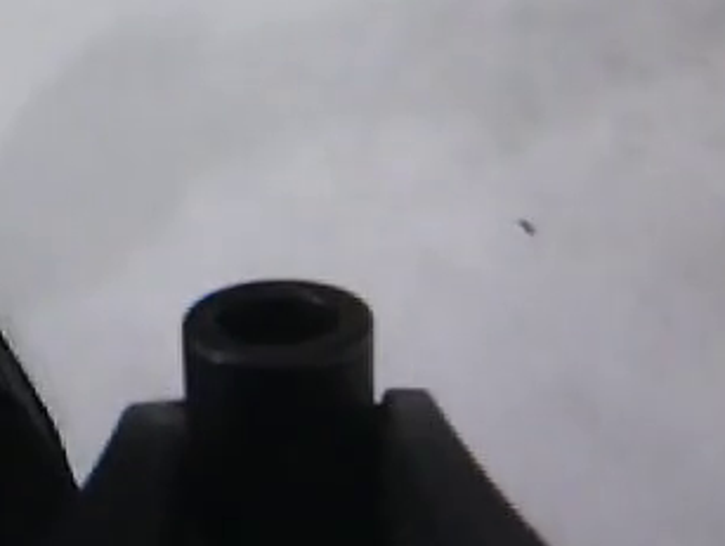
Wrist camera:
From the camera, how far is the point at <371, 195>? Reply in plain English.
Answer: 376 mm.
is the point at <246, 161> nearer to camera compared to the point at <438, 381>
Answer: No.
The point at <551, 450> is how far from the camera? Reply in plain English.
Answer: It's about 306 mm away.
How far is the point at <135, 339> from where the picture was taken? Reply in plain English.
Answer: The point at <135, 339> sits about 422 mm away.
